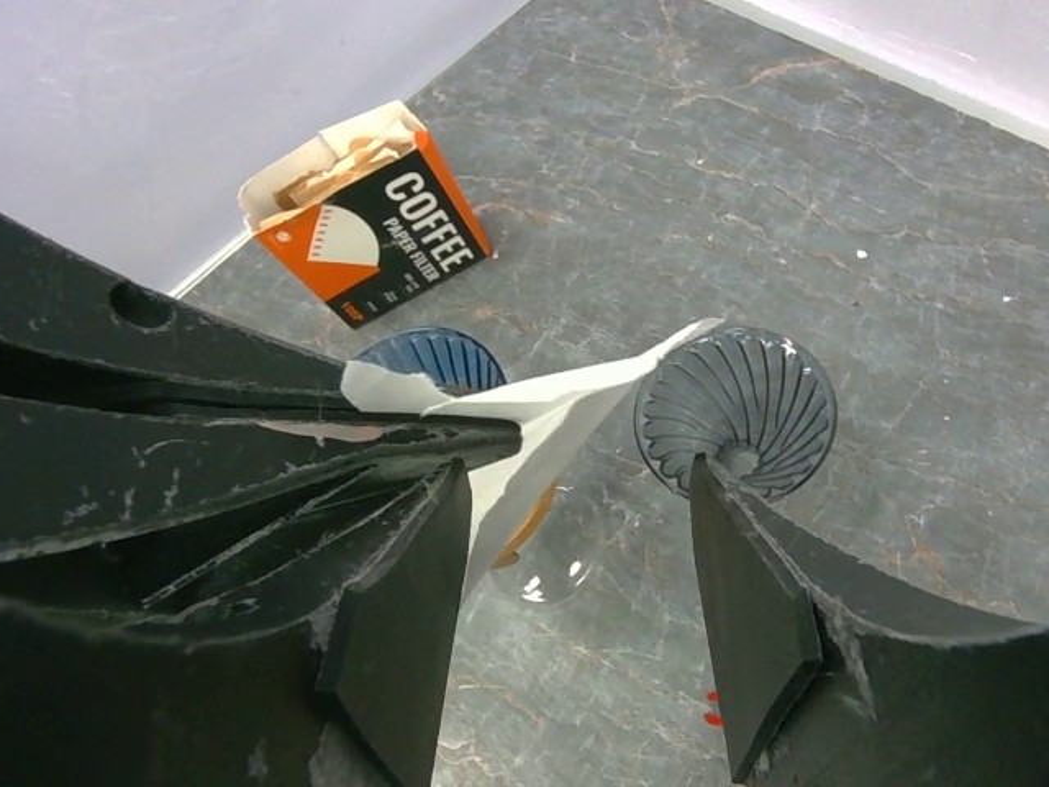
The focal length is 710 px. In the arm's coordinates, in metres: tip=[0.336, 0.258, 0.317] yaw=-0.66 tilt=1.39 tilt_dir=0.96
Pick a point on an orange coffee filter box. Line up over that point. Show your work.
Orange coffee filter box: at (356, 209)
Spot straight below the gripper: (710, 667)
Offset right in the image ≈ -0.215 m
Offset up in the image ≈ 0.300 m
Image right, in the arm's axes = (cos(yaw), sin(yaw)) = (cos(-0.66), sin(-0.66)) = (0.790, -0.613)
Image up, in the arm's axes = (-sin(yaw), cos(yaw)) = (0.613, 0.790)
Move = offset right × image right + offset up × image up = -0.215 × (0.790, -0.613) + 0.300 × (0.613, 0.790) = (0.014, 0.369) m
Target = tip + move = (0.336, 0.258) + (0.014, 0.369) = (0.350, 0.627) m
Distance to move = √(0.014² + 0.369²) = 0.369 m
Already lined up (within 0.02 m)? 0.369 ≥ 0.02, so no
